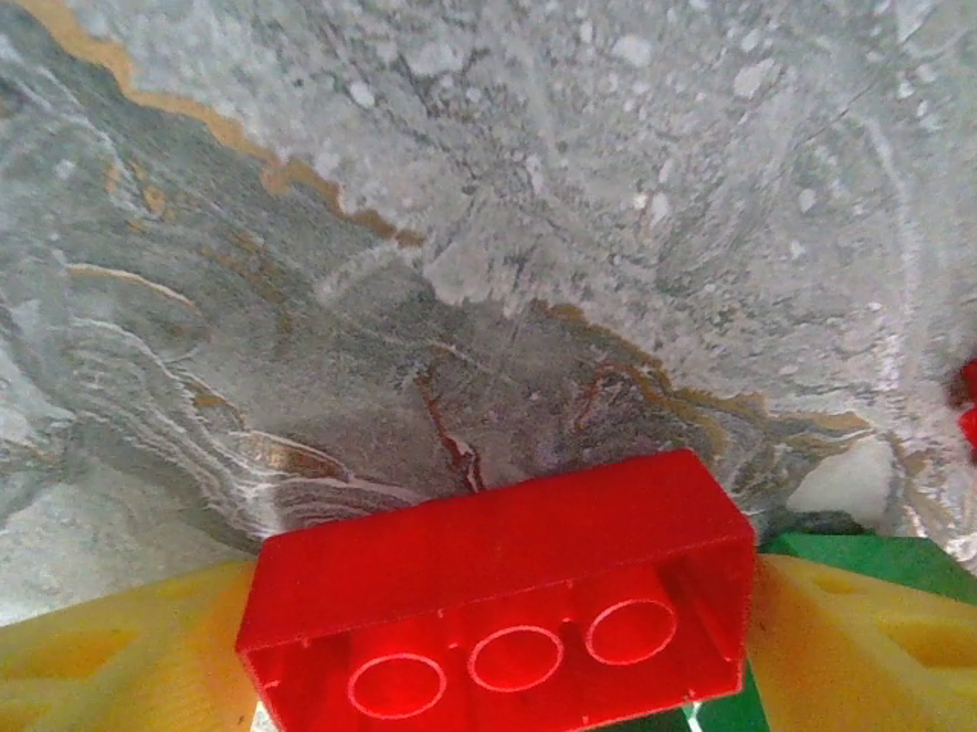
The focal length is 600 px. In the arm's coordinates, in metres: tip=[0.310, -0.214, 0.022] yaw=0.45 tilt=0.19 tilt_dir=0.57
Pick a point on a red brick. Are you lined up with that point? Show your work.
Red brick: pixel (504, 587)
Where the gripper would land: (504, 591)
Gap right in the image ≈ -0.004 m
Gap up in the image ≈ 0.015 m
Image right, in the arm's axes = (cos(yaw), sin(yaw)) = (cos(0.45), sin(0.45)) = (0.900, 0.435)
Image up, in the arm's axes = (-sin(yaw), cos(yaw)) = (-0.435, 0.900)
Move = gap right × image right + gap up × image up = -0.004 × (0.900, 0.435) + 0.015 × (-0.435, 0.900) = (-0.010, 0.012) m
Target = tip + move = (0.310, -0.214) + (-0.010, 0.012) = (0.300, -0.202) m
Length of the move = √((-0.010)² + 0.012²) = 0.016 m
Lined up (within 0.02 m)? 0.016 < 0.02, so yes
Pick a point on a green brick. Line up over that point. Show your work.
Green brick: pixel (855, 557)
Where the gripper would land: (504, 591)
Gap right in the image ≈ 0.059 m
Gap up in the image ≈ -0.001 m
Image right, in the arm's axes = (cos(yaw), sin(yaw)) = (cos(0.45), sin(0.45)) = (0.900, 0.435)
Image up, in the arm's axes = (-sin(yaw), cos(yaw)) = (-0.435, 0.900)
Move = gap right × image right + gap up × image up = 0.059 × (0.900, 0.435) + (-0.001) × (-0.435, 0.900) = (0.054, 0.025) m
Target = tip + move = (0.310, -0.214) + (0.054, 0.025) = (0.364, -0.189) m
Length of the move = √(0.054² + 0.025²) = 0.060 m
Lined up to begin with (within 0.02 m)? 0.060 ≥ 0.02, so no
